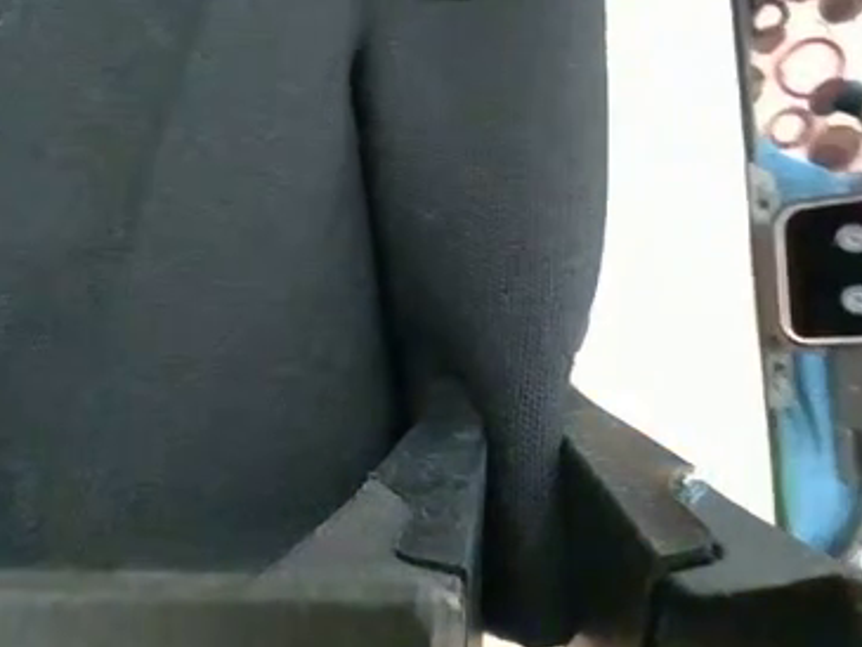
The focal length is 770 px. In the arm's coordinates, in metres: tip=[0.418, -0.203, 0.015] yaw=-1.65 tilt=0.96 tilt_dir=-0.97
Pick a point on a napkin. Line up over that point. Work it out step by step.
Napkin: at (513, 416)
Going straight down, the gripper lands at: (394, 428)
Gap right in the picture ≈ -0.013 m, ignoring height (the point only appears right of the landing spot because of the viewpoint)
Gap up in the picture ≈ 0.001 m
Picture right, in the arm's axes = (cos(yaw), sin(yaw)) = (cos(-1.65), sin(-1.65)) = (-0.079, -0.997)
Picture up, in the arm's axes = (-sin(yaw), cos(yaw)) = (0.997, -0.079)
Move = gap right · picture right + gap up · picture up = -0.013 · (-0.079, -0.997) + 0.001 · (0.997, -0.079) = (0.002, 0.013) m
New position = tip + move = (0.418, -0.203) + (0.002, 0.013) = (0.420, -0.190) m
Length of the move = √(0.002² + 0.013²) = 0.013 m
Lined up before the move (within 0.02 m)? 0.013 < 0.02, so yes
